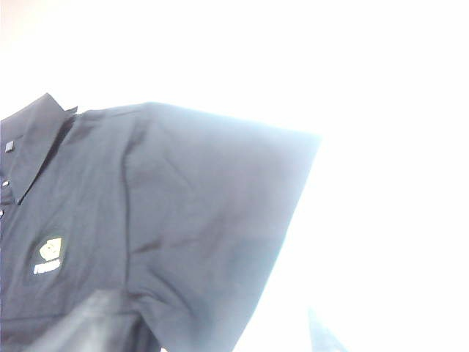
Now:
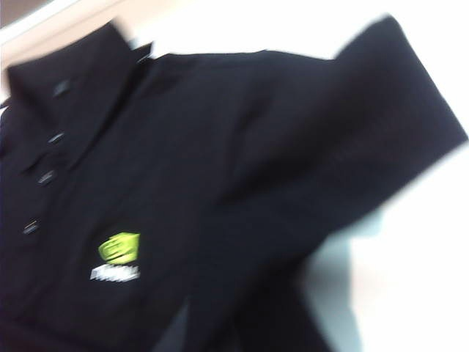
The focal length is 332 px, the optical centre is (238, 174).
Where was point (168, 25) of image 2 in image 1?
[92, 91]
